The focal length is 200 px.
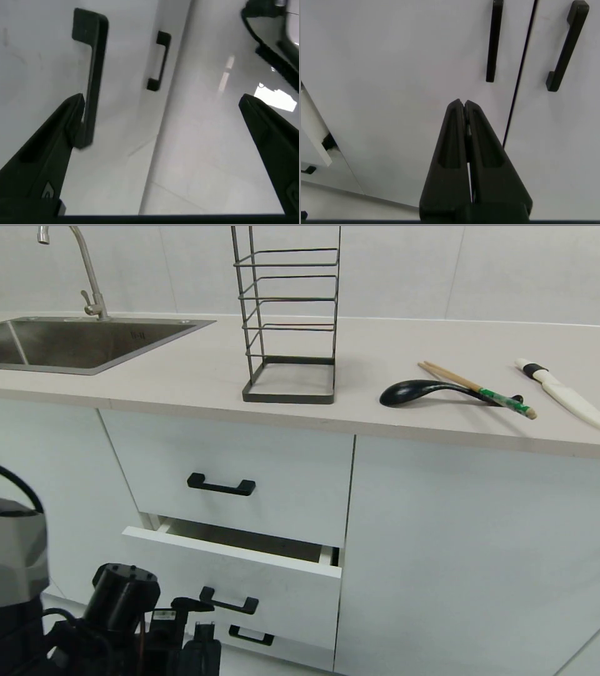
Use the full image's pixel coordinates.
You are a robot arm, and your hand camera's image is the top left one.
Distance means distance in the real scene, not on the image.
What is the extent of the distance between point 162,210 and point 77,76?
56.8 cm

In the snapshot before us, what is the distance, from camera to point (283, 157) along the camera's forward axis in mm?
88

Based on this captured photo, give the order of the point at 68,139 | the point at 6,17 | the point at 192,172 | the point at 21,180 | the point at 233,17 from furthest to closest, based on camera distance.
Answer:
the point at 192,172 > the point at 233,17 > the point at 6,17 > the point at 68,139 > the point at 21,180

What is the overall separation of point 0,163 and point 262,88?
465mm

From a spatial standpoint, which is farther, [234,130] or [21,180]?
[234,130]

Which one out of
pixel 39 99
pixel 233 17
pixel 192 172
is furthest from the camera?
pixel 192 172

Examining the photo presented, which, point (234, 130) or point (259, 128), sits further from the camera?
point (234, 130)

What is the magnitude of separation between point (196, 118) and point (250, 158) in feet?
0.515

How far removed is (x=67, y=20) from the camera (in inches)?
6.45

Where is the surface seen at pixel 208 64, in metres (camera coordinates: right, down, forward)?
(0.138, -0.110, 0.481)

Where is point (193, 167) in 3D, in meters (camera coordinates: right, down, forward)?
(0.121, 0.151, 0.554)

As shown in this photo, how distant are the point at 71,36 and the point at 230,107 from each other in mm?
400

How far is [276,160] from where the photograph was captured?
0.094 metres

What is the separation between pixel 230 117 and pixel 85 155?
360 mm

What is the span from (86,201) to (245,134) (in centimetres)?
37.3

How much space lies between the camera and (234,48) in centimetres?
44.8

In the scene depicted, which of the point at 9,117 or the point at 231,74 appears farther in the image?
the point at 231,74

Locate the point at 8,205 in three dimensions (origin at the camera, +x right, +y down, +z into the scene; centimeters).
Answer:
(-4.3, 2.8, 6.2)

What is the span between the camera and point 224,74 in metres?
0.469

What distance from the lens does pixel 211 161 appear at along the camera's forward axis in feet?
1.726

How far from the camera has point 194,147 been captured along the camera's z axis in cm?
54.0

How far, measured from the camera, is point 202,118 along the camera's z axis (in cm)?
51.4

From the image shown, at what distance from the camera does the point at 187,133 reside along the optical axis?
541 millimetres
